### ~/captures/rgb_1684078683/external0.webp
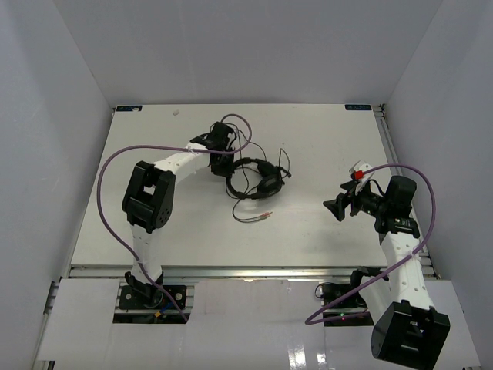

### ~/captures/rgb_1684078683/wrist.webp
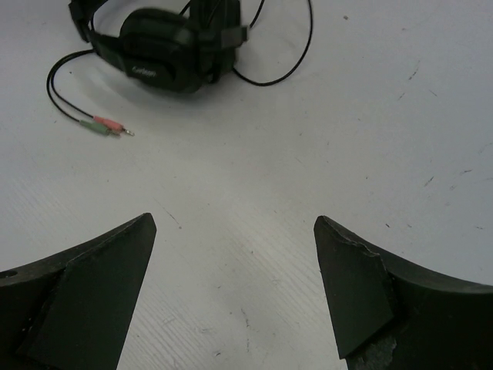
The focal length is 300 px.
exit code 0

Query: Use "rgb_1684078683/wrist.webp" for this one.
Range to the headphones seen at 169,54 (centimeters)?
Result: roughly 26.7 centimeters
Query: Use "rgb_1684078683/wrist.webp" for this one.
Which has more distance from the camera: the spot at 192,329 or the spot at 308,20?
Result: the spot at 308,20
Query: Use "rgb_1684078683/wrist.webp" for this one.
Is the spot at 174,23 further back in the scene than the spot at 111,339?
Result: yes
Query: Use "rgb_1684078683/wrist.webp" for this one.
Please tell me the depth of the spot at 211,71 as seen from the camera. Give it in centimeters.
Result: roughly 30.4 centimeters
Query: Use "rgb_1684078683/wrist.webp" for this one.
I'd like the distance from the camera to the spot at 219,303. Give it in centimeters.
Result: roughly 26.7 centimeters
